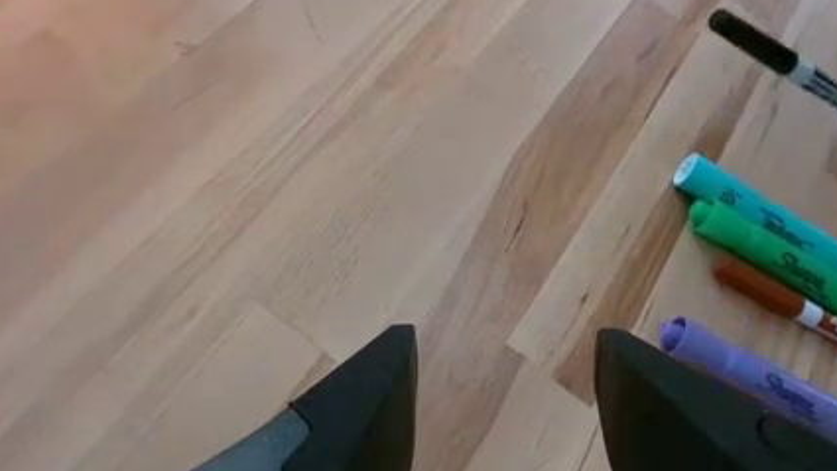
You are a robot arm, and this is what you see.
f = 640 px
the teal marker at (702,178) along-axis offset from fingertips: 8.2 inches
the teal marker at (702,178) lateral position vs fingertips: Right 4.3 inches
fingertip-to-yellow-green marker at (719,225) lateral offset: Right 4.5 inches
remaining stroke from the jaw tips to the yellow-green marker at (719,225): 7.7 inches
